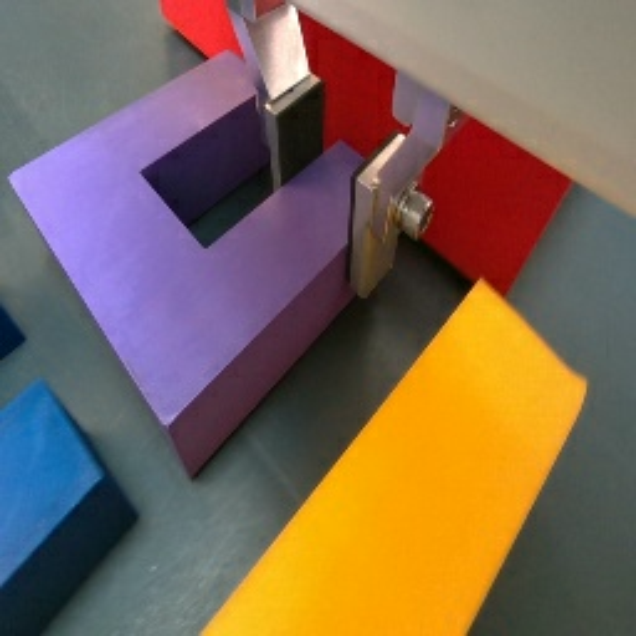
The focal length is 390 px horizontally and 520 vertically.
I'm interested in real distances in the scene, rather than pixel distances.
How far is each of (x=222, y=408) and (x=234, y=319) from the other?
0.067 ft

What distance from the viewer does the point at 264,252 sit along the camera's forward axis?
0.397 ft

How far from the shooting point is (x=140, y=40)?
23.0cm

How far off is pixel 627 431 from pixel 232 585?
0.143m

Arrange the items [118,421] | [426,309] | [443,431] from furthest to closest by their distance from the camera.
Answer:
[426,309], [118,421], [443,431]

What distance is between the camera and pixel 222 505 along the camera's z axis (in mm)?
121

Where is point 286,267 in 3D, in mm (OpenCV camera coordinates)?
(-7, -12, 119)

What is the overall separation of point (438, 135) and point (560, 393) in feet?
0.199

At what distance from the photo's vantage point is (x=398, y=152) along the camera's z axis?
10.6cm

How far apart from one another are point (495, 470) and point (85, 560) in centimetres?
10.9

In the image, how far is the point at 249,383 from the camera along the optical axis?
0.119 meters

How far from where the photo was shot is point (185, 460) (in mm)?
112

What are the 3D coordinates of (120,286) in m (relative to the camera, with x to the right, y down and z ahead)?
(-0.056, -0.007, 0.114)

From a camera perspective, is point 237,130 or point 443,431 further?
point 237,130

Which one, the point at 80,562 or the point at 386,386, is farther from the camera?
the point at 386,386

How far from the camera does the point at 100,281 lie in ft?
0.376

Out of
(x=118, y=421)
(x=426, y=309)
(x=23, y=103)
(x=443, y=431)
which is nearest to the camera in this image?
(x=443, y=431)

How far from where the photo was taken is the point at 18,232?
0.535ft

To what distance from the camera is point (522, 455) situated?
0.094 metres

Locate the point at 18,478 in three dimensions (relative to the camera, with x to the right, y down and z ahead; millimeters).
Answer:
(-70, 29, 92)

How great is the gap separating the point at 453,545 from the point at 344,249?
0.231 ft

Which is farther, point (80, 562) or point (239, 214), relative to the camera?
point (239, 214)

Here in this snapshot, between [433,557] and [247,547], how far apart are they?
58 mm
